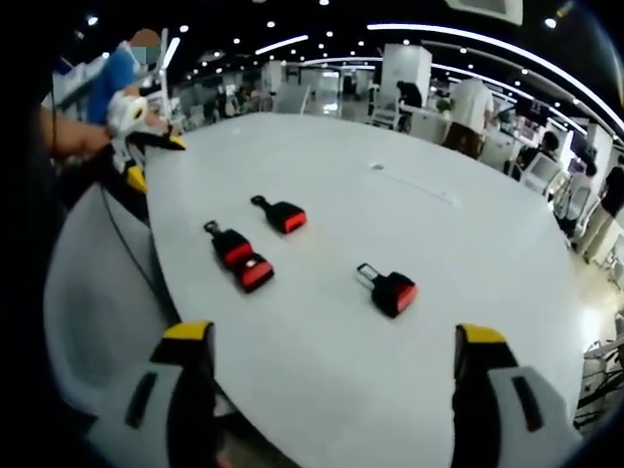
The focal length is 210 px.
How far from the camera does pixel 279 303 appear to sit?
0.867ft

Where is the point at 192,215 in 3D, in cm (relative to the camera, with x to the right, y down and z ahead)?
(-27.7, -4.4, 43.2)

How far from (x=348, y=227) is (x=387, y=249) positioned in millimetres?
85

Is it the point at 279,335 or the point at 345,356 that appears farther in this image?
the point at 279,335

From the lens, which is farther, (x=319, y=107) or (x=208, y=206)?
(x=319, y=107)

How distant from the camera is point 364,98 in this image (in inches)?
171.03

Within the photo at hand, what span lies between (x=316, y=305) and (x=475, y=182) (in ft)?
2.388

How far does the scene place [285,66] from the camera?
4.590m

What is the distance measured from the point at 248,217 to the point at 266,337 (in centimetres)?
25.7

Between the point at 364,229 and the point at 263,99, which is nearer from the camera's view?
the point at 364,229

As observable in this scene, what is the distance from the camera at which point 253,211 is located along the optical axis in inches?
17.00

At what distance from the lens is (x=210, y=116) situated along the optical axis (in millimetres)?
4335

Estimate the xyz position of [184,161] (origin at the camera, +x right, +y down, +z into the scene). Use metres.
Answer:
(-0.573, -0.325, 0.780)

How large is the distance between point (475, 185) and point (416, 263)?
0.521 metres

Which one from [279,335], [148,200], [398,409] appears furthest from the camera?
[148,200]

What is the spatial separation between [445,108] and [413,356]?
10.232 ft

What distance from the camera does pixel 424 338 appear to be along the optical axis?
0.696 ft

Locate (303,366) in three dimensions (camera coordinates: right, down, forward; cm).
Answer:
(-1.2, 14.5, 19.9)

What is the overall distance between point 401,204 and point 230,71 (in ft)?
20.962

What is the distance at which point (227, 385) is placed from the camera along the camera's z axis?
176mm

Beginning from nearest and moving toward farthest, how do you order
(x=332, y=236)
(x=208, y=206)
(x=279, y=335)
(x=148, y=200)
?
(x=279, y=335) < (x=332, y=236) < (x=208, y=206) < (x=148, y=200)

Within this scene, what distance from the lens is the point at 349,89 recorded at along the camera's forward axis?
4.640 m

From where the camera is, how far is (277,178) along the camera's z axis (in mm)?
553
